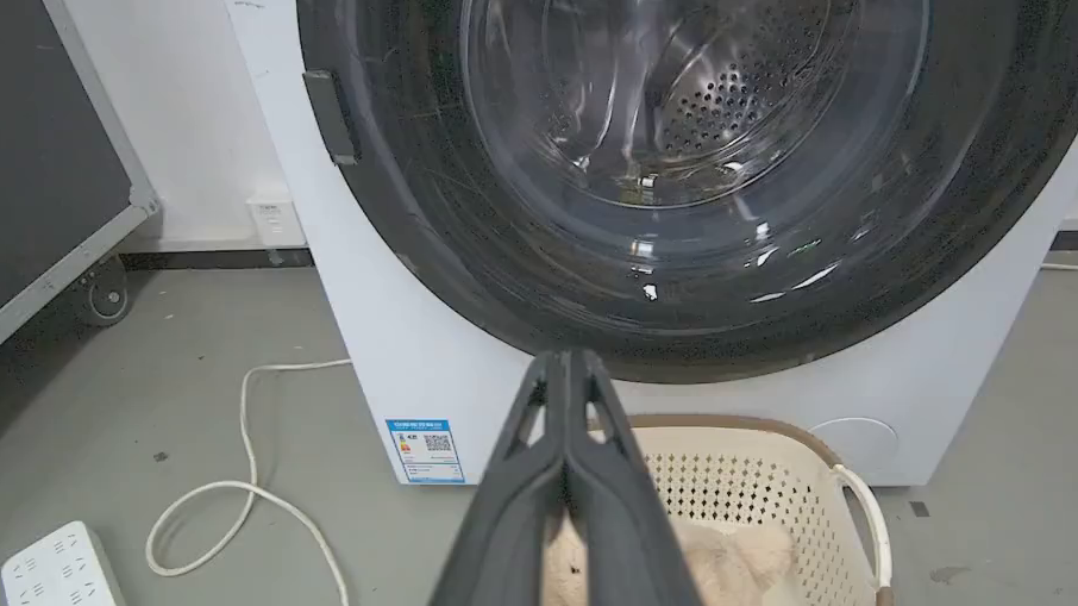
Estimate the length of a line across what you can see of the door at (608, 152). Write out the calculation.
True size ≈ 46.6 cm
Opposite edges: (353, 152), (1065, 152)
Size in the image = 1065 - 353 = 712 px
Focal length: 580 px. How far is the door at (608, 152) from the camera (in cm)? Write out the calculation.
Distance from the camera = focal length × true size / size in the image = 580 × 46.6 / 712 = 38.0 cm
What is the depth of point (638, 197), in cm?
49.1
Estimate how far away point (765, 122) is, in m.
0.450
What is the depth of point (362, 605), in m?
0.607
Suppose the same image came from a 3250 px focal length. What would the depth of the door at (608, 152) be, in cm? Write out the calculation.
Distance from the camera = focal length × true size / size in the image = 3250 × 46.6 / 712 = 212.7 cm
